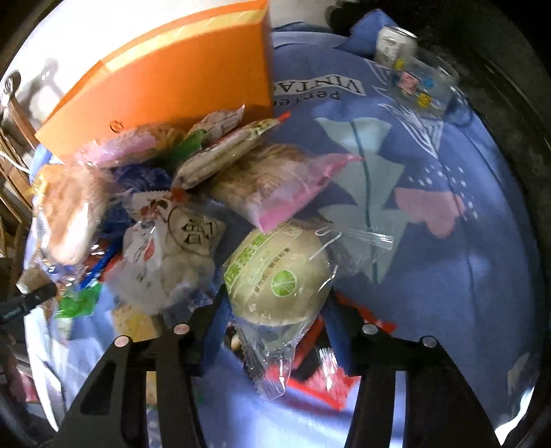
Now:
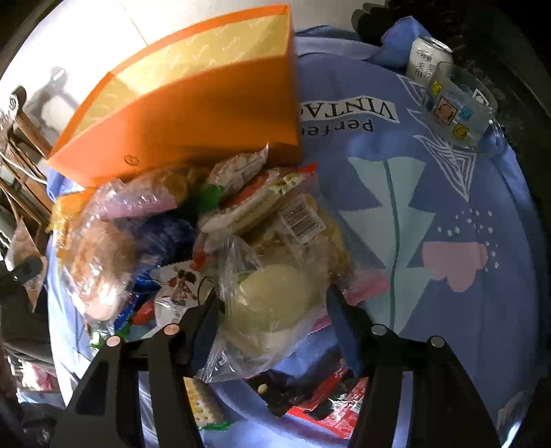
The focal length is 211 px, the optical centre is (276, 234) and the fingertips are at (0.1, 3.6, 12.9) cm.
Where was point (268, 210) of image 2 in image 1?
[245, 150]
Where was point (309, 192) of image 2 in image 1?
[282, 142]
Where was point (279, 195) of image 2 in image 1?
[255, 135]
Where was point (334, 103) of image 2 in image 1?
[304, 82]
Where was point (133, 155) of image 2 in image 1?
[118, 120]
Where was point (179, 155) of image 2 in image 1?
[160, 117]
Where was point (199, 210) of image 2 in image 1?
[176, 159]
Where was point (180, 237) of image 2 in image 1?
[156, 183]
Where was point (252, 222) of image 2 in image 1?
[230, 159]
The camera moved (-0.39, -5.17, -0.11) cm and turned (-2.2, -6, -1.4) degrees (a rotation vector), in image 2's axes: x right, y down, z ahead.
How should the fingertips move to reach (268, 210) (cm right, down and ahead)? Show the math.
Same point in image 1: (245, 150)
Lens distortion: too large to triangulate
Estimated depth: about 14.2 cm
Right of the camera = (x - centre x) * depth / focal length = (268 - 276) * 14.2 / 211 = -0.5 cm
Down from the camera = (y - centre y) * depth / focal length = (210 - 234) * 14.2 / 211 = -1.6 cm
Offset = (right, down, depth) - fingertips = (-0.5, -1.6, 14.2) - (0.1, 3.6, 12.9) = (-0.6, -5.2, 1.3) cm
Between the fingers? no
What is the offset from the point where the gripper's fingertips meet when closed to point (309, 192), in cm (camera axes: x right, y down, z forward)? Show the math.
Same point in image 1: (282, 142)
Lens distortion: too large to triangulate
Estimated depth: about 14.9 cm
Right of the camera = (x - centre x) * depth / focal length = (309 - 276) * 14.9 / 211 = 2.3 cm
Down from the camera = (y - centre y) * depth / focal length = (192 - 234) * 14.9 / 211 = -3.0 cm
Offset = (right, down, depth) - fingertips = (2.3, -3.0, 14.9) - (0.1, 3.6, 12.9) = (2.2, -6.6, 2.0) cm
Between the fingers? no
